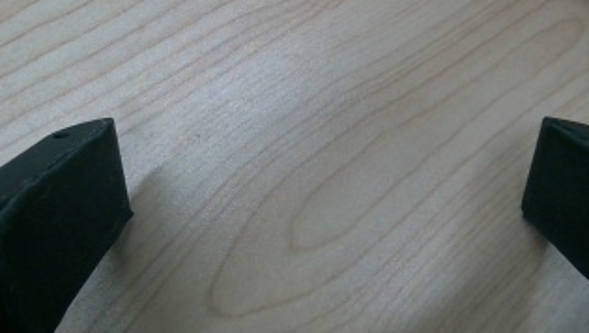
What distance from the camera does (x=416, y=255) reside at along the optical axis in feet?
0.32

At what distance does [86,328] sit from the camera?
0.297ft

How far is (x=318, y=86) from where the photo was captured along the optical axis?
109 millimetres

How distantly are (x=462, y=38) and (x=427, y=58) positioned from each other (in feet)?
0.04

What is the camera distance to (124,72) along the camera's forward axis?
0.357ft

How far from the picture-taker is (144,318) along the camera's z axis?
0.300ft

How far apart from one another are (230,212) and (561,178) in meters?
0.07

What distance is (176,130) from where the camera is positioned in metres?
0.10

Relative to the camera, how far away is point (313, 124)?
106mm

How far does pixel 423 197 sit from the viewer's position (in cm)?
10.1

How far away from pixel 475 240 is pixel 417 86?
4.2 centimetres

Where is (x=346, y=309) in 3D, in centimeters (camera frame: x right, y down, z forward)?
(1.2, 3.2, 9.3)

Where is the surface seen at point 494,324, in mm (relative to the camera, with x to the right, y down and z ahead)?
(45, 36, 92)

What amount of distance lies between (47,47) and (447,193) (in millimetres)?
114

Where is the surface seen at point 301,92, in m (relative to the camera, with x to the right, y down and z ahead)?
(0.002, -0.020, 0.108)

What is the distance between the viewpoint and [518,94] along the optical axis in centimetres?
10.9

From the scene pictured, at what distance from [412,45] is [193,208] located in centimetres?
7.4

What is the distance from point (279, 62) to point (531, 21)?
0.250ft
